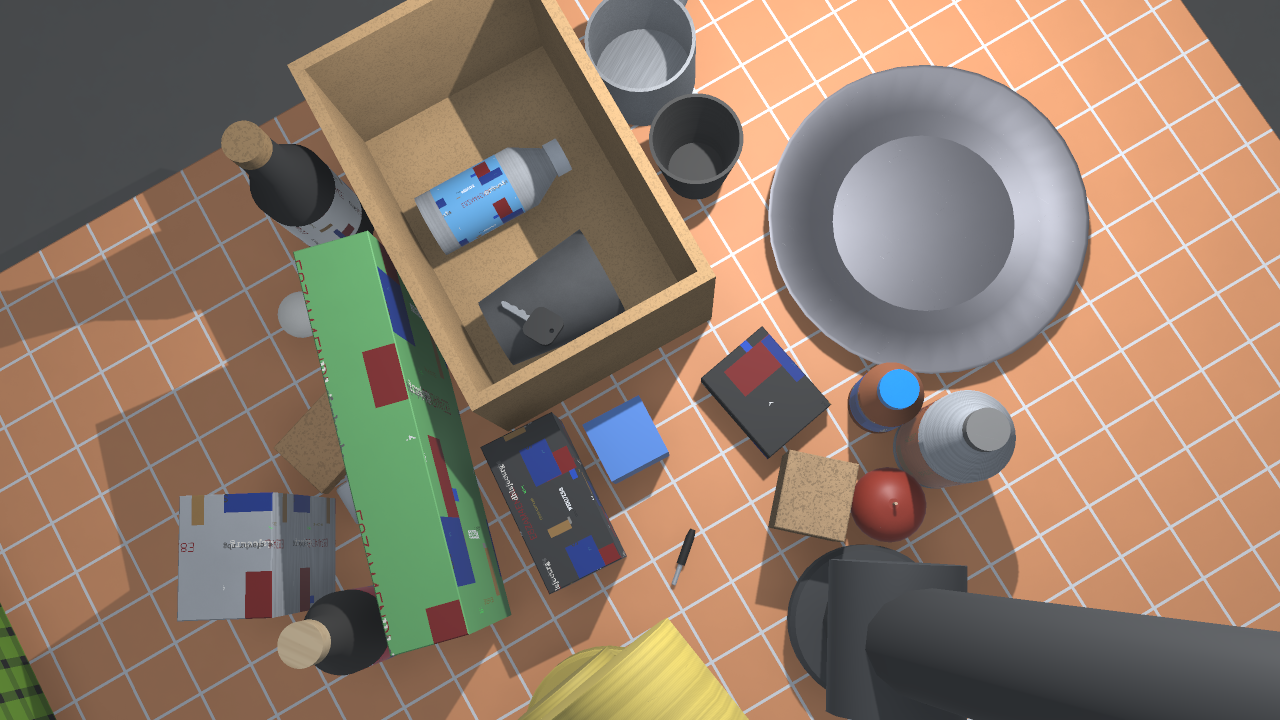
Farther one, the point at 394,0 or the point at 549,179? The point at 394,0
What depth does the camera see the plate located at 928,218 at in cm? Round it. 102 cm
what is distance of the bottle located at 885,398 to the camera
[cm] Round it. 89 cm
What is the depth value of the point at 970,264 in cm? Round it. 101 cm
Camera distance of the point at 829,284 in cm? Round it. 100 cm
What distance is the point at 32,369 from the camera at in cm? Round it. 103 cm
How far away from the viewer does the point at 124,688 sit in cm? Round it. 99 cm
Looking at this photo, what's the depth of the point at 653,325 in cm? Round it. 90 cm
